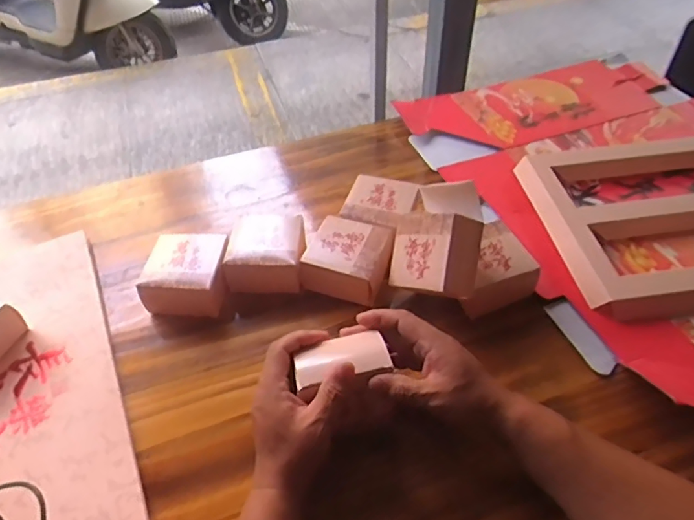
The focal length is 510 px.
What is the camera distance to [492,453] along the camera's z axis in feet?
1.620

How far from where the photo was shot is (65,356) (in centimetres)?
58.6

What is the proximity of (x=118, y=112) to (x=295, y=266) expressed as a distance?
240.3 cm

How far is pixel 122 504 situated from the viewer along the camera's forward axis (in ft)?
1.517

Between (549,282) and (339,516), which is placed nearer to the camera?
(339,516)

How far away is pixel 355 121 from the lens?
2371 mm

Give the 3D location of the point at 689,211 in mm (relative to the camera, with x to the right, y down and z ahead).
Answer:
(447, -64, 669)

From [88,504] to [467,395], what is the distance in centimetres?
35.8

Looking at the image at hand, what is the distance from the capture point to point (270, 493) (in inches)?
16.34

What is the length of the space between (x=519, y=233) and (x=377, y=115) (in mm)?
915

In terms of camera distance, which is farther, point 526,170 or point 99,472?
point 526,170

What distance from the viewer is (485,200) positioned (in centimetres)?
72.2

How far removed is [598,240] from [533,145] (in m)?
0.229

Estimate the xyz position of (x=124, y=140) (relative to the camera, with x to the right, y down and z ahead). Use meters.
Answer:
(-1.032, -0.554, 2.377)

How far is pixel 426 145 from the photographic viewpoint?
2.715ft

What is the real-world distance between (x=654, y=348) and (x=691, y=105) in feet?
1.642

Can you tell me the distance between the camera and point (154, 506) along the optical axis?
476mm

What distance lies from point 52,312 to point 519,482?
0.558 m

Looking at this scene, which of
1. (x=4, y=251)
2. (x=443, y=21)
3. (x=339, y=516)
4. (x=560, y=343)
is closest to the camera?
(x=339, y=516)

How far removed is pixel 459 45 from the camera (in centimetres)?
123.2

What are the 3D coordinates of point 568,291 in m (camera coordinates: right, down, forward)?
(0.260, 0.037, 0.601)

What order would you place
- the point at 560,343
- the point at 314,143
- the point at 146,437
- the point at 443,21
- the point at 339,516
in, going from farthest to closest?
the point at 443,21 > the point at 314,143 > the point at 560,343 > the point at 146,437 > the point at 339,516

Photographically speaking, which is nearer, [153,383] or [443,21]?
[153,383]
